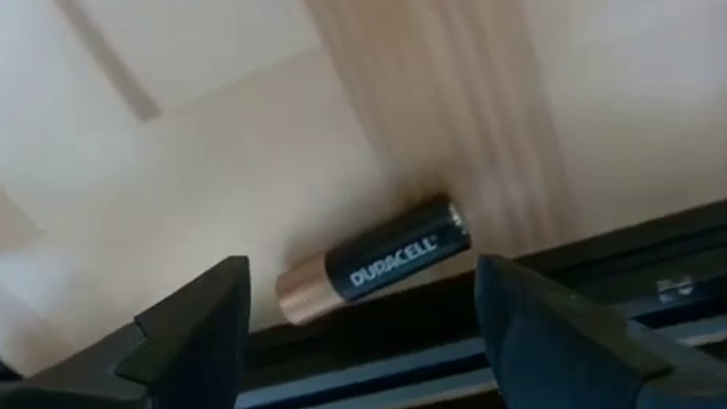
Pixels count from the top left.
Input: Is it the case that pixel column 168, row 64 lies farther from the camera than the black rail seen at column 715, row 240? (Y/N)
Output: N
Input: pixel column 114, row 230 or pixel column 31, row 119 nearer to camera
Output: pixel column 31, row 119
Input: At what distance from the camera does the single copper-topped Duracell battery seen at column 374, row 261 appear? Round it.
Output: about 12cm
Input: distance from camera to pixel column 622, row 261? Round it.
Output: about 13cm
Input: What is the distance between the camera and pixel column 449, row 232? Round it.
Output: about 12cm
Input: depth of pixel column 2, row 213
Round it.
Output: about 13cm
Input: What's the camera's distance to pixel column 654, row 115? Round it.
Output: about 11cm
